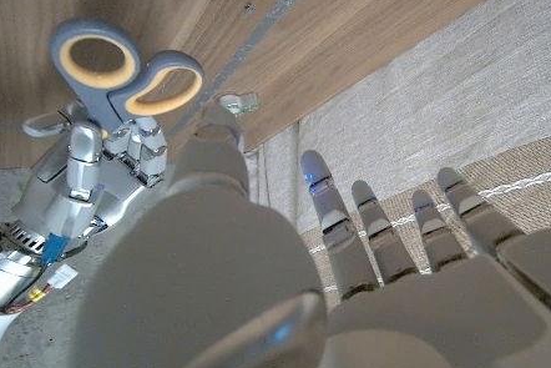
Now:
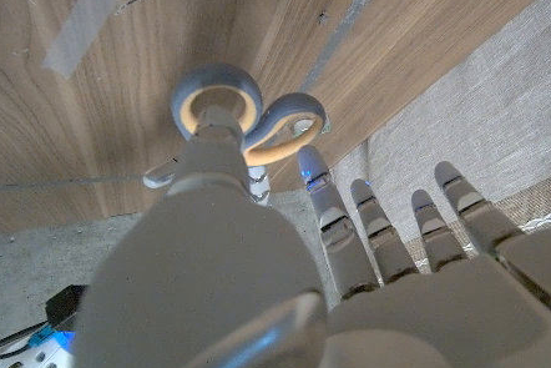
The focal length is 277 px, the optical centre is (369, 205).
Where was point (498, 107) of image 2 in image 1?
[408, 112]
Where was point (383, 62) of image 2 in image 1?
[310, 56]
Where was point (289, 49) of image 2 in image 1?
[215, 29]
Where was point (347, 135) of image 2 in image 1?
[277, 115]
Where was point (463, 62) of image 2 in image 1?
[384, 67]
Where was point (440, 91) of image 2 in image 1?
[365, 89]
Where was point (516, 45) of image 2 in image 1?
[425, 62]
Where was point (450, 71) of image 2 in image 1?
[374, 73]
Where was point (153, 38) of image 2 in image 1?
out of view
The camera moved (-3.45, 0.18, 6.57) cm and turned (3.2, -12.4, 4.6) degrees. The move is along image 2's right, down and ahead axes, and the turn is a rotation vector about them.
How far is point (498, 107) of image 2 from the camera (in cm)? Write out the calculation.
In image 1: (408, 112)
Lens distortion: small, but non-square pixels can throw off triangulation
Depth by eye ~ 47.3 cm
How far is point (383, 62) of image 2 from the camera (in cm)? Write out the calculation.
In image 1: (310, 56)
Lens distortion: small, but non-square pixels can throw off triangulation
Depth by eye ~ 43.5 cm
